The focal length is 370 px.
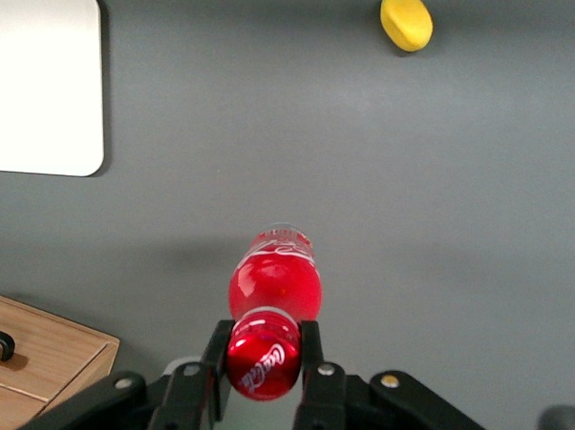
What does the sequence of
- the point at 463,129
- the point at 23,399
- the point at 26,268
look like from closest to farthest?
the point at 23,399
the point at 463,129
the point at 26,268

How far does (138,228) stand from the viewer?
1.889 feet

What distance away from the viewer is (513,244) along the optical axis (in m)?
0.583

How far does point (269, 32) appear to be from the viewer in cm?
52.2

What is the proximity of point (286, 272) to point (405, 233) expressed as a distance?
1.444ft

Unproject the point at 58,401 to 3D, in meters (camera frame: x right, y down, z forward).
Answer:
(-0.286, 0.234, 0.455)

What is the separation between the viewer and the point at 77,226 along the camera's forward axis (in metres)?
0.575

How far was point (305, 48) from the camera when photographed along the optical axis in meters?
0.527

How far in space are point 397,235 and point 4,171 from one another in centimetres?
61.7

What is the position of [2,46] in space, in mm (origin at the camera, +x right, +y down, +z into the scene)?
(-411, -244, 525)

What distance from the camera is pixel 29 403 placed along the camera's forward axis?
17.19 inches

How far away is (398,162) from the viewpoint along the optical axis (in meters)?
0.558

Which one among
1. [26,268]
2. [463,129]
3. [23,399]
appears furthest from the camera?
[26,268]

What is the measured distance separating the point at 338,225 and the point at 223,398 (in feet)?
1.501

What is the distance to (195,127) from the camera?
21.53 inches

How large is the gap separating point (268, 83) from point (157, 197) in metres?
0.242

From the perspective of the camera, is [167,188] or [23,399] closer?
[23,399]

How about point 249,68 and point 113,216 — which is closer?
point 249,68

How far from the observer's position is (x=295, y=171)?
0.559m

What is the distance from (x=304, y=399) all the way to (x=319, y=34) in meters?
0.529

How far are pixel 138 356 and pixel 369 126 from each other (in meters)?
0.531

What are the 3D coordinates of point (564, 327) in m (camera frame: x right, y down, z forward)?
(0.462, 0.188, 0.611)
